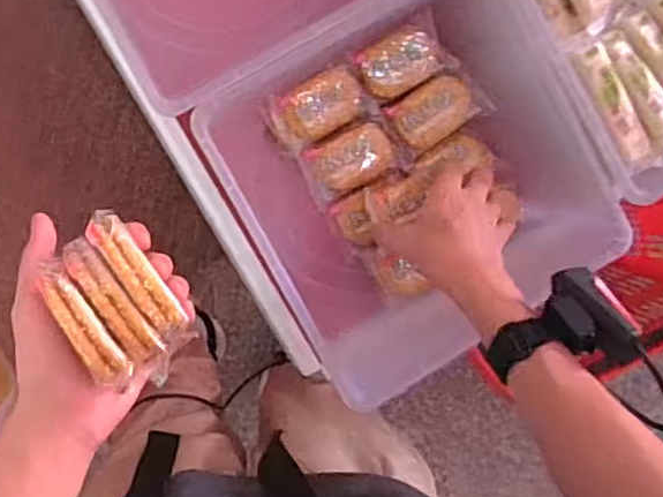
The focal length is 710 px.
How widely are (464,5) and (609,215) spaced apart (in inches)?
9.00

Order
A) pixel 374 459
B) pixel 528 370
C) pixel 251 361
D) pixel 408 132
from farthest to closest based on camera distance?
pixel 251 361, pixel 408 132, pixel 374 459, pixel 528 370

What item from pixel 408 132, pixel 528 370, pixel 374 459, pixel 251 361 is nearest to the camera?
pixel 528 370

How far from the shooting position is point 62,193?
4.505ft

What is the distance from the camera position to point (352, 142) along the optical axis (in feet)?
2.32

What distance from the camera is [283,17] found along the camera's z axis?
2.384 feet

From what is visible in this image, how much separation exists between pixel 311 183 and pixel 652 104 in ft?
1.01

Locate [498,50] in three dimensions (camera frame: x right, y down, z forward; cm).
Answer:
(15.0, -18.5, 67.9)

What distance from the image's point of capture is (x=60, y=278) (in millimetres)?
386

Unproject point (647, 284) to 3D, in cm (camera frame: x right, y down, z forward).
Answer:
(59.6, 6.4, 150.2)

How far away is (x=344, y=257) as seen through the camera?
29.81 inches

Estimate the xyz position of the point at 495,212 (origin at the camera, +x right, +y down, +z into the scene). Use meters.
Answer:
(0.140, -0.033, 0.659)

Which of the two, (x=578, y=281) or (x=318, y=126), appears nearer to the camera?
(x=578, y=281)

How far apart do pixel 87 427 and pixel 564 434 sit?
0.30 metres

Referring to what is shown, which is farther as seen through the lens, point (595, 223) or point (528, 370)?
point (595, 223)

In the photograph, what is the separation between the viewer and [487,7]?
0.65m

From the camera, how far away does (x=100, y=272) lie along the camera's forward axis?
0.39 metres

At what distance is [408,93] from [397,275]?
18.1 centimetres

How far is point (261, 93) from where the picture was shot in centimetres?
67.8

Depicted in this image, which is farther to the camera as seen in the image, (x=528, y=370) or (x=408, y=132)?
(x=408, y=132)

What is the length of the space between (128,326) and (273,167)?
36.5cm

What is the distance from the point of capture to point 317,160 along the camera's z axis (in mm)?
706

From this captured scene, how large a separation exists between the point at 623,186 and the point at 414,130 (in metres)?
0.19
